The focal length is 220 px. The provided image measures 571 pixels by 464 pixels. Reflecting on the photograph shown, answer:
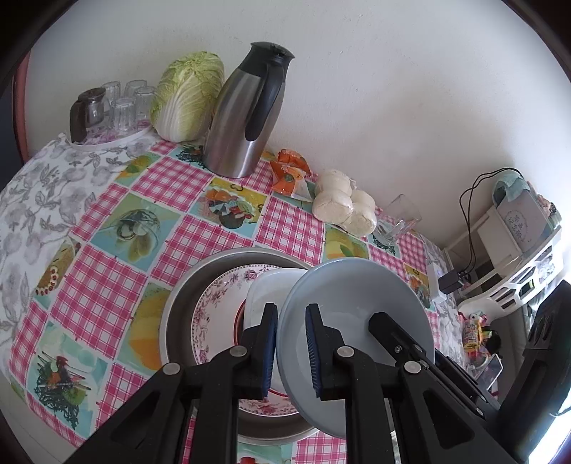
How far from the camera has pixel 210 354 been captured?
0.200m

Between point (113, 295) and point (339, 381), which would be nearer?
point (339, 381)

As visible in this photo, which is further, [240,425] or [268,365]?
[240,425]

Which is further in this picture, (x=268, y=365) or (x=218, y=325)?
(x=218, y=325)

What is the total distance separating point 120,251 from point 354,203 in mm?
437

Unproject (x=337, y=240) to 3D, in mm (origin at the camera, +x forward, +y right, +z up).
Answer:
(444, 98, 23)

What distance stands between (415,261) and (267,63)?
0.590 m

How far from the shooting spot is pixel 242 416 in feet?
0.541

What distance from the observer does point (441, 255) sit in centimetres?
66.9

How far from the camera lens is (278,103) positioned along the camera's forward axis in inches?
13.17

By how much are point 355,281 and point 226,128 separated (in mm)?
345

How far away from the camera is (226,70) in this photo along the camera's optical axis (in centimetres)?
38.0

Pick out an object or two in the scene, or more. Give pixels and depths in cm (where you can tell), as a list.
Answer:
- grey metal pan (178, 296): 20.4 cm
- white shelf (514, 257)
- floral plate (221, 306): 24.0 cm
- pale blue bowl (360, 314): 16.0 cm
- white dish (271, 289)

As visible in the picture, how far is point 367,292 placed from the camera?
15.9 centimetres

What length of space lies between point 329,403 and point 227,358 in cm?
7.5

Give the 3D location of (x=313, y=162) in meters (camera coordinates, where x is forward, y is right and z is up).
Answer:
(0.580, 0.069, 0.251)

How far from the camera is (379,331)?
0.483 ft

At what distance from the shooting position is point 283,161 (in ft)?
1.541
